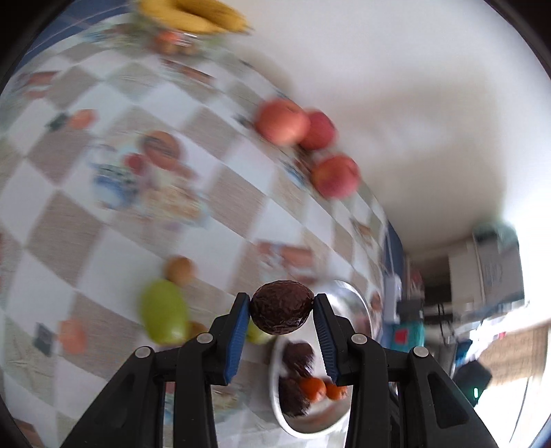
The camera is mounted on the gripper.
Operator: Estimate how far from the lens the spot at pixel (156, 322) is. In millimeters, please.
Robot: 124 mm
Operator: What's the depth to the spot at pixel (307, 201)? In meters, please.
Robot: 0.308 m
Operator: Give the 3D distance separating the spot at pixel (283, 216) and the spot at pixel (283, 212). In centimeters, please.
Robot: 0.6 cm
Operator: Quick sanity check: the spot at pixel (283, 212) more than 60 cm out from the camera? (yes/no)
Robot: No
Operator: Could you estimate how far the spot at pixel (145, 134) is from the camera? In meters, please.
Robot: 0.163 m
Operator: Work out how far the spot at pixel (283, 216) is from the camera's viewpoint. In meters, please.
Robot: 0.268 m
